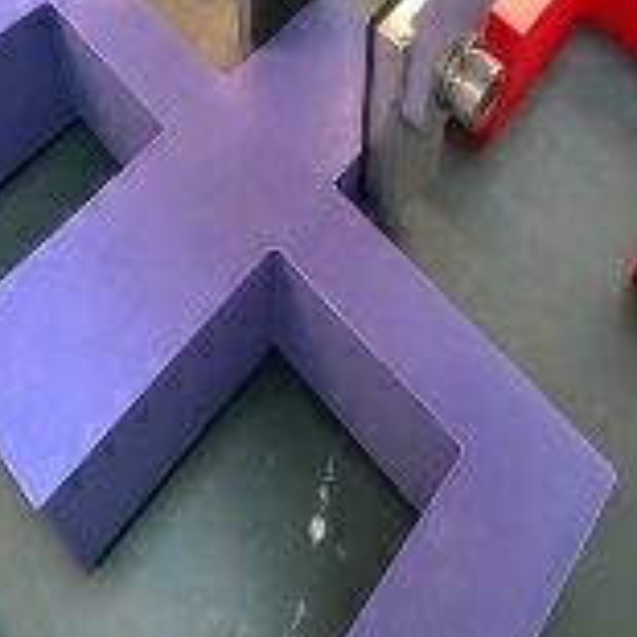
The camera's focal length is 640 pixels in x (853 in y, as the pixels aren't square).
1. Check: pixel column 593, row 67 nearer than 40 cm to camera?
yes
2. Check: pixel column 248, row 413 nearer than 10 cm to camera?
no
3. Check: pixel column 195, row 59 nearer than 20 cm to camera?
yes
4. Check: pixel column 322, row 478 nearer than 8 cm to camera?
no
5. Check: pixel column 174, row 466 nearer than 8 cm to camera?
no
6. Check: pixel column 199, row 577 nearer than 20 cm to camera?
yes
